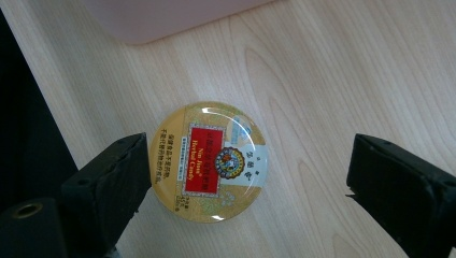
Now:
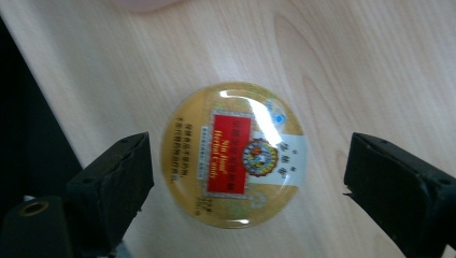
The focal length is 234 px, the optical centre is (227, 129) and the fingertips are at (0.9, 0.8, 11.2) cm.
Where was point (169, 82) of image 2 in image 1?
[156, 101]
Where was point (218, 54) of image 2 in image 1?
[198, 78]
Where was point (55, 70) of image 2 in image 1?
[60, 89]
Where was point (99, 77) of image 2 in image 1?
[97, 96]
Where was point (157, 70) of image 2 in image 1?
[147, 91]
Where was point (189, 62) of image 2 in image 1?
[174, 85]
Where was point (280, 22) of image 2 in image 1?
[249, 53]
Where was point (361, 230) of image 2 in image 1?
[321, 229]
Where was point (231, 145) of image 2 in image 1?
[205, 153]
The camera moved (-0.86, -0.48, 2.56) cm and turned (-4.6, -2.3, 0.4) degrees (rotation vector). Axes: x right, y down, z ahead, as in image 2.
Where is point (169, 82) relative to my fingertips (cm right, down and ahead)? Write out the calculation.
Same point in image 1: (156, 101)
Lens distortion: small
Without the rotation = (156, 101) rotated by (4.6, 2.3, -0.4) degrees = (165, 83)
Disparity in x = 165 − 169 = -4 px, too small to triangulate
Depth by eye ≈ 12.9 cm
Right of the camera = (x − centre x) × depth ÷ focal length = (169 − 227) × 12.9 ÷ 234 = -3.2 cm
Down from the camera = (y − centre y) × depth ÷ focal length = (82 − 129) × 12.9 ÷ 234 = -2.6 cm
From the fingertips = (right, down, depth) − fingertips = (-3.2, -2.6, 12.9) − (0.9, 0.8, 11.2) = (-4.1, -3.4, 1.7) cm
Between the fingers? no
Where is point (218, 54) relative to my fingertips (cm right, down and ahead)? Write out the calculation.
Same point in image 1: (198, 78)
Lens distortion: small
Without the rotation = (198, 78) rotated by (4.6, 2.3, -0.4) degrees = (207, 58)
Disparity in x = 207 − 218 = -11 px
Pixels from centre = 207 − 227 = -20 px
Depth = (focal length × move right − pixels from centre × move ahead) ÷ disparity = (234 × (-0.86) − (-20) × 2.56) ÷ (-11) = (-201.24 − (-51.2)) ÷ (-11) = -150.04 ÷ (-11) = 13.6 cm
Right of the camera = (x − centre x) × depth ÷ focal length = (218 − 227) × 13.6 ÷ 234 = -0.5 cm
Down from the camera = (y − centre y) × depth ÷ focal length = (54 − 129) × 13.6 ÷ 234 = -4.4 cm
From the fingertips = (right, down, depth) − fingertips = (-0.5, -4.4, 13.6) − (0.9, 0.8, 11.2) = (-1.4, -5.2, 2.4) cm
Between the fingers? no
